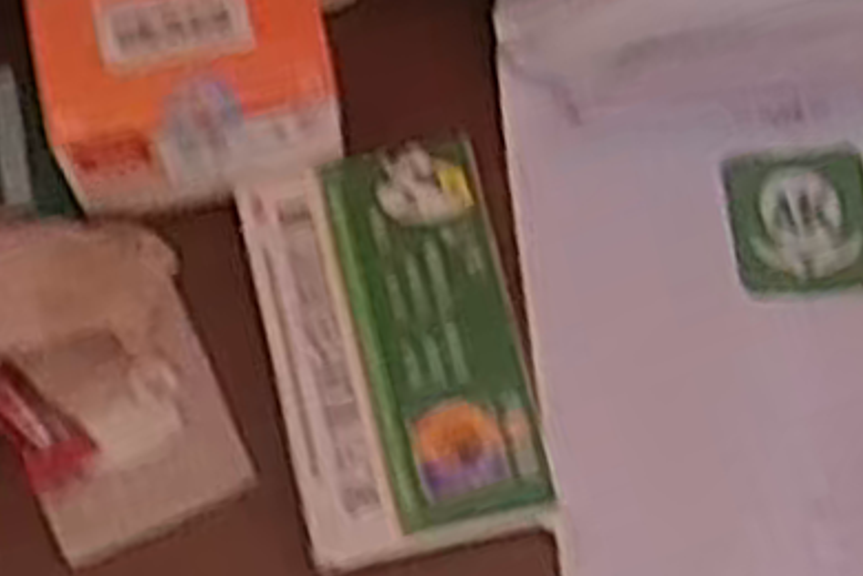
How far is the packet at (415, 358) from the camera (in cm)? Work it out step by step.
Opposite edges: (354, 157), (440, 553)
Actual size ≈ 14.1 cm
Size in pixels = sqrt((440 - 354)^2 + (553 - 157)^2) = 405 px
Focal length ≈ 1690 px
Depth = focal length * actual size / size in pixels = 1690 * 14.1 / 405 = 58.8 cm
